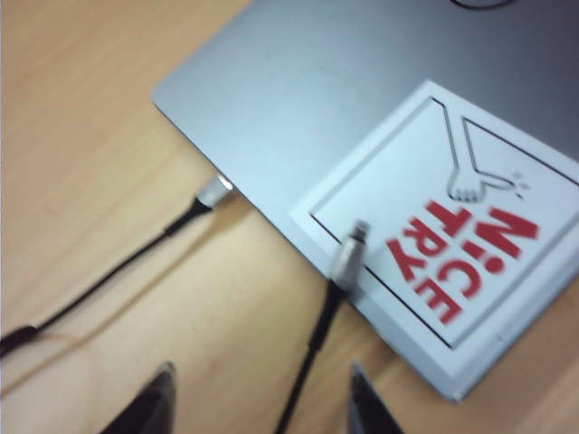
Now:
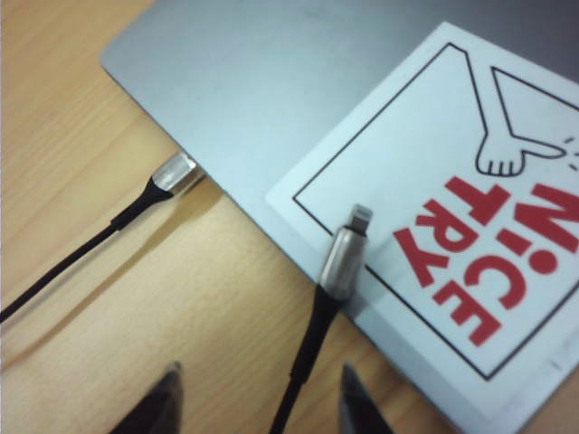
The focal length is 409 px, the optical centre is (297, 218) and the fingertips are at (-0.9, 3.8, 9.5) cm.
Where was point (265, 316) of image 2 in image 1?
[287, 305]
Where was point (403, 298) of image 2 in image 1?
[393, 290]
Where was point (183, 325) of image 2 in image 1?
[220, 313]
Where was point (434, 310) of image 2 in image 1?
[415, 299]
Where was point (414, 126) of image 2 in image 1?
[403, 160]
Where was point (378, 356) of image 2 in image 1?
[374, 334]
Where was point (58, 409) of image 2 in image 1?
[115, 381]
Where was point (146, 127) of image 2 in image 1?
[187, 152]
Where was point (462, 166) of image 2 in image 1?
[437, 193]
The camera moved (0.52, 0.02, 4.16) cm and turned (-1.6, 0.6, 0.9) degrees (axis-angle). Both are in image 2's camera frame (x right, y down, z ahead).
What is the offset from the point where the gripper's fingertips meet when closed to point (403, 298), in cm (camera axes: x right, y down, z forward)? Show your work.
In image 1: (393, 290)
Lens distortion: small
Without the rotation = (393, 290) rotated by (1.6, -0.6, -0.9) degrees = (389, 277)
Disparity in y = 277 - 298 = -21 px
Pixels from centre = 277 - 218 = 59 px
Depth = (focal length * move down - pixels from centre * move ahead) / disparity = (409 * 0.02 - 59 * 4.16) / (-21) = (8.18 - 245.44) / (-21) = -237.26 / (-21) = 11.3 cm
Right of the camera = (x - centre x) * depth / focal length = (403 - 297) * 11.3 / 409 = 2.9 cm
Down from the camera = (y - centre y) * depth / focal length = (298 - 218) * 11.3 / 409 = 2.2 cm
Offset = (right, down, depth) - fingertips = (2.9, 2.2, 11.3) - (-0.9, 3.8, 9.5) = (3.8, -1.6, 1.8) cm
Between the fingers? no
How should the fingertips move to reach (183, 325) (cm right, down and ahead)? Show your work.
In image 1: (220, 313)
Lens distortion: small
Without the rotation = (220, 313) rotated by (1.6, -0.6, -0.9) degrees = (217, 302)
Disparity in x = 217 - 183 = 34 px
Pixels from centre = 217 - 297 = -80 px
Depth = (focal length * move right - pixels from centre * move ahead) / disparity = (409 * 0.52 - (-80) * 4.16) / 34 = (212.68 - (-332.8)) / 34 = 545.48 / 34 = 16.0 cm
Right of the camera = (x - centre x) * depth / focal length = (183 - 297) * 16.0 / 409 = -4.5 cm
Down from the camera = (y - centre y) * depth / focal length = (325 - 218) * 16.0 / 409 = 4.2 cm
Offset = (right, down, depth) - fingertips = (-4.5, 4.2, 16.0) - (-0.9, 3.8, 9.5) = (-3.6, 0.4, 6.5) cm
Between the fingers? no
